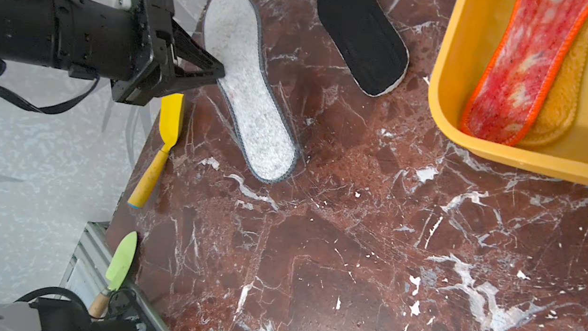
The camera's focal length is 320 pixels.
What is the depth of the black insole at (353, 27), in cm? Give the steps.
Real size ≈ 6.9 cm
Opposite edges: (332, 39), (383, 12)
Size in pixels = √((383 - 332)² + (39 - 12)²) = 58 px
Depth = focal length × real size / size in pixels = 320 × 6.9 / 58 = 38.1 cm
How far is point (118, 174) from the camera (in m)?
0.687
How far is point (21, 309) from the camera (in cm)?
37.3
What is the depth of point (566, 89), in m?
0.258
